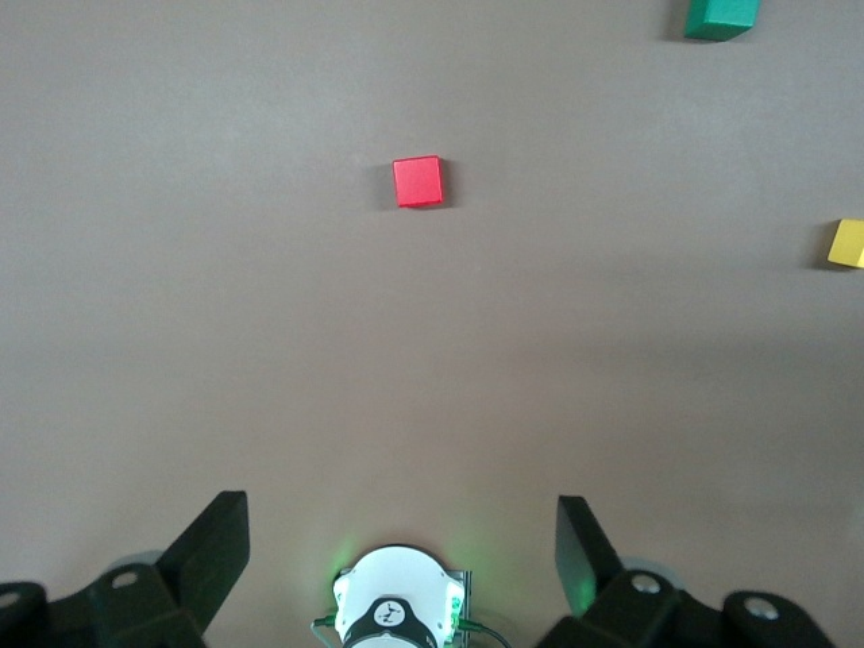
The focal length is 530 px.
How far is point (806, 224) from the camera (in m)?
0.599
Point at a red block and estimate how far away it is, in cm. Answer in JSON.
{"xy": [415, 174], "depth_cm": 55.7}
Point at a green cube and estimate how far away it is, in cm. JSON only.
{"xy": [718, 23], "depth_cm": 51.6}
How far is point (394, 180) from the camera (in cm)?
60.9
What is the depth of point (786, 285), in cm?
61.8
